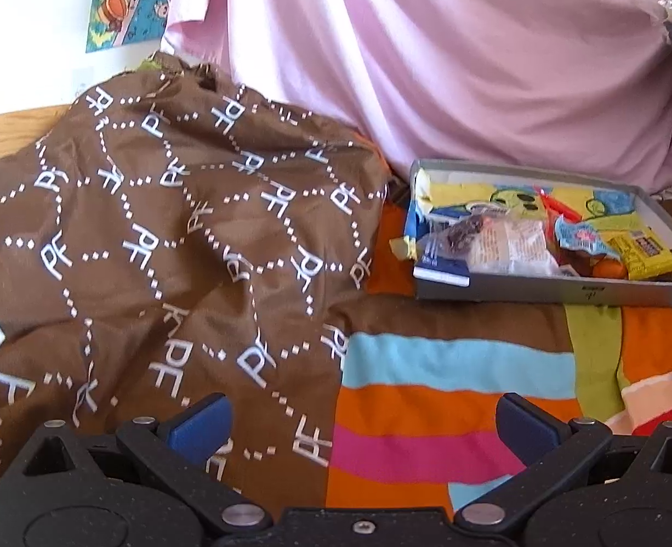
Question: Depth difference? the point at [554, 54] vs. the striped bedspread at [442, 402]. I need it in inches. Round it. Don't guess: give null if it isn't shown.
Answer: 9

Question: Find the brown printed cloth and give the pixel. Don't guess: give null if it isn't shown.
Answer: [140, 248]

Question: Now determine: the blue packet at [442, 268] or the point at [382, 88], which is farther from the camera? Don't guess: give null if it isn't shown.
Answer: point at [382, 88]

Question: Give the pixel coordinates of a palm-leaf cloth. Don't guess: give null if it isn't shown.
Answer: null

